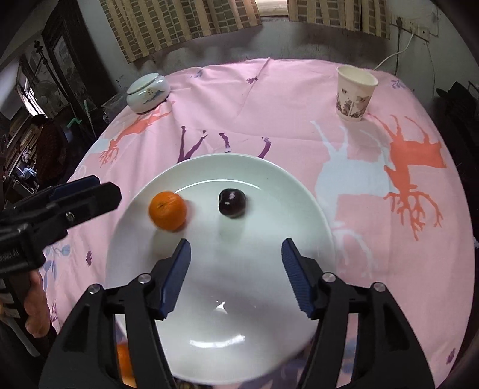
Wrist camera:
After turning this image 90 degrees to the right, is the paper cup located at (x=356, y=84) in the top or bottom half?
(a) top
(b) bottom
(b)
If this photo were rotated 180 degrees, would the paper cup located at (x=356, y=84) end up left of centre?
(a) yes
(b) no
(a)
